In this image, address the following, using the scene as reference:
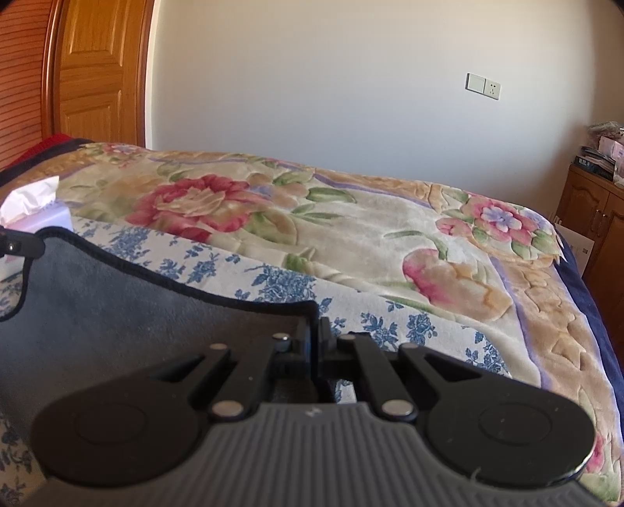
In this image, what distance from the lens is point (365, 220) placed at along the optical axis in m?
0.453

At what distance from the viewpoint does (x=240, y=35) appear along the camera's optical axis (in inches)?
42.01

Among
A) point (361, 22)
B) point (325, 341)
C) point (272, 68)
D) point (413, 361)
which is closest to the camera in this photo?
point (413, 361)

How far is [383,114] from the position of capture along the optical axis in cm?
111.0

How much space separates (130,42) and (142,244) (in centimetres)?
159.0

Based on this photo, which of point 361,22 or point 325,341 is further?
point 361,22

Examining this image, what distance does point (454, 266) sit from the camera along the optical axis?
348 mm

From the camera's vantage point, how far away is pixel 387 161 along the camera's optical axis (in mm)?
1203

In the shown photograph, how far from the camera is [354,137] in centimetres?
119.5

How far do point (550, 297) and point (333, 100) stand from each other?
1.140m

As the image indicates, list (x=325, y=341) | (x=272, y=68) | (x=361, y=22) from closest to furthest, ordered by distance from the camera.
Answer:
(x=325, y=341)
(x=361, y=22)
(x=272, y=68)

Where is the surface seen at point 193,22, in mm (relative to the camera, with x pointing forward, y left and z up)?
(1064, 641, 1245)

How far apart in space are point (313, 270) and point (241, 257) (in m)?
0.074

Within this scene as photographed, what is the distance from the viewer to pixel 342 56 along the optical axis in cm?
102.7

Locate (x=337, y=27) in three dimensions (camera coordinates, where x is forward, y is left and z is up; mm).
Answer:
(961, -102, 992)

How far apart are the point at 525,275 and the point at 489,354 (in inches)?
9.36

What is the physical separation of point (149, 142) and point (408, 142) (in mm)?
1472

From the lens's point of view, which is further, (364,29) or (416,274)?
(364,29)

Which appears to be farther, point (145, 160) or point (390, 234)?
point (145, 160)

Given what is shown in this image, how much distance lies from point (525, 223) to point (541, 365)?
38.7cm

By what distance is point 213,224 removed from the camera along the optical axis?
1.290 feet

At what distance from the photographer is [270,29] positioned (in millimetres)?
1028

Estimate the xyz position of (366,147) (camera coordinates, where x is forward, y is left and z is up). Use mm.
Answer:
(1201, -235, 478)
